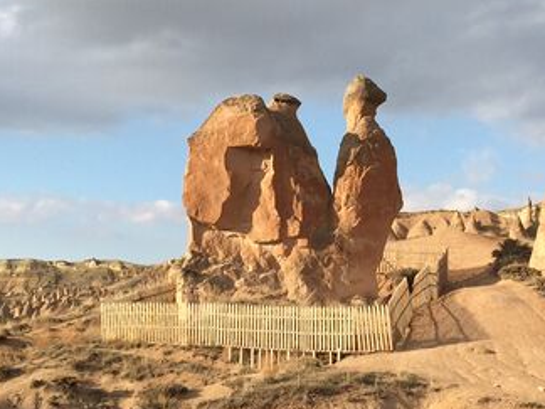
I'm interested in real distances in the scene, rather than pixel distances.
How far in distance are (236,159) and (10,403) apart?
36.1 ft

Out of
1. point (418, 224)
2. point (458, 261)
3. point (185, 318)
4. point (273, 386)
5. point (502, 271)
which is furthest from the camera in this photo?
point (418, 224)

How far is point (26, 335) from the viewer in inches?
1204

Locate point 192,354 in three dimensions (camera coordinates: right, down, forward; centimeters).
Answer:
(-224, 425, 2615)

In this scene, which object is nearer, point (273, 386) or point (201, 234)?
point (273, 386)

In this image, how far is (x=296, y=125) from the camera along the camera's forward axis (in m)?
32.1

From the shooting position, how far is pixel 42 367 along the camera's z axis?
84.6 feet

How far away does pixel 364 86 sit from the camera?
3369 centimetres

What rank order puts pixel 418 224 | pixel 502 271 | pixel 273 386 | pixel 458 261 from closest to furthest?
pixel 273 386, pixel 502 271, pixel 458 261, pixel 418 224

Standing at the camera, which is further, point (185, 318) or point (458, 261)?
point (458, 261)

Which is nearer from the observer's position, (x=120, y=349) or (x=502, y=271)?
(x=120, y=349)

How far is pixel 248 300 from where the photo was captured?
29176mm

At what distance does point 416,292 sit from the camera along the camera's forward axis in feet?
97.7

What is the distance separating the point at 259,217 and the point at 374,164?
4668 millimetres

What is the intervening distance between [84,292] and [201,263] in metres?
49.6

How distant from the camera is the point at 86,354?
2653 cm

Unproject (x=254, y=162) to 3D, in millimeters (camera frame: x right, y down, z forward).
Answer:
(-578, -1450, 30826)

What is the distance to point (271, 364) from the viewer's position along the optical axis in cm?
2488

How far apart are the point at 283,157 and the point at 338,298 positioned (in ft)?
16.9

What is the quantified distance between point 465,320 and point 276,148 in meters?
8.48

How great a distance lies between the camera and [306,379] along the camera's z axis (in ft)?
73.9

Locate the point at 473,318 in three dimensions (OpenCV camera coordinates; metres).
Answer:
(6.41, 3.63, 28.45)

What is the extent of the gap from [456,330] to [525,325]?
2.30m
